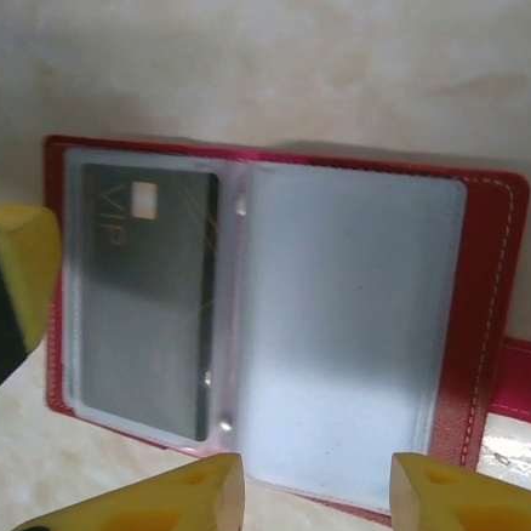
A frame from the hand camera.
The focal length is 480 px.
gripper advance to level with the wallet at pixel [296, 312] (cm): 5.7
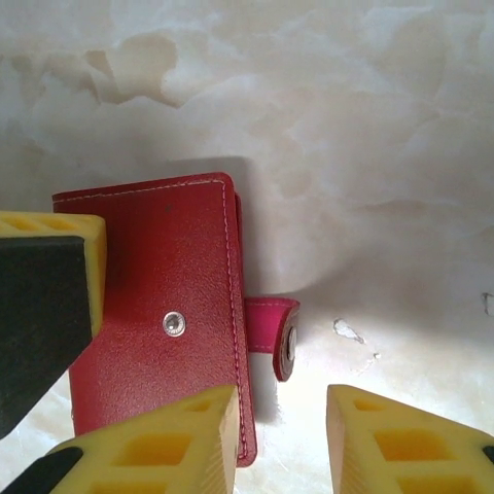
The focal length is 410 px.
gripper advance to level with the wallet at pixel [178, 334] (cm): 4.7
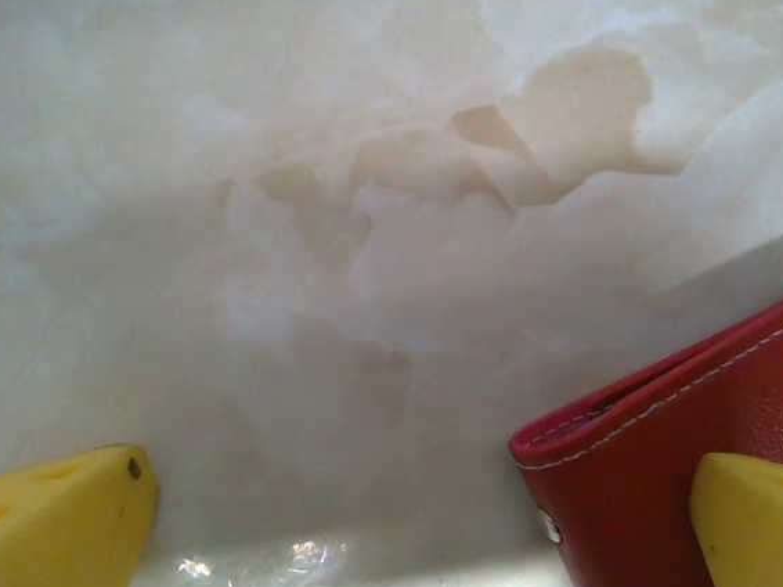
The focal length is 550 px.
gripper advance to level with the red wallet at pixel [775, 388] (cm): 0.8
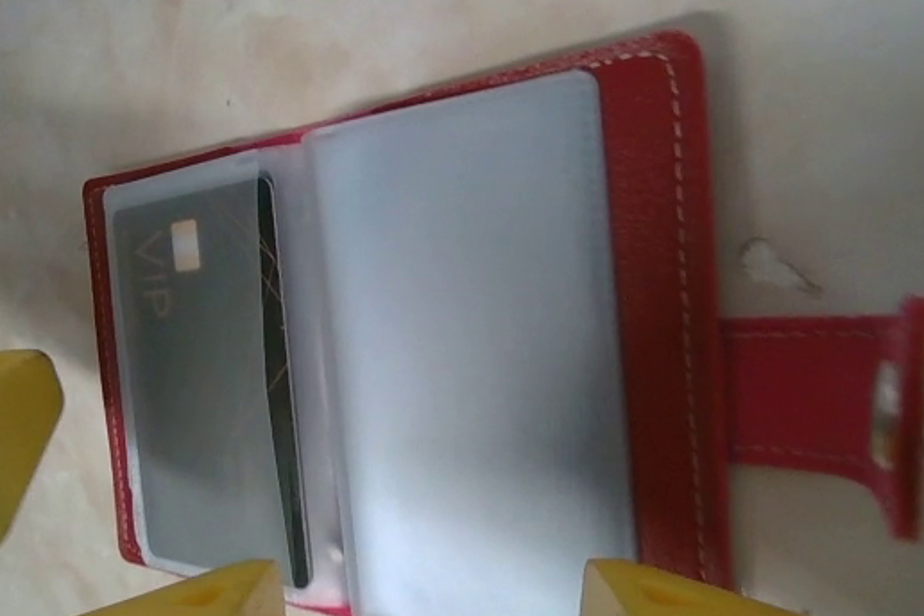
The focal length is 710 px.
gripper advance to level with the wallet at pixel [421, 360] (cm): 4.1
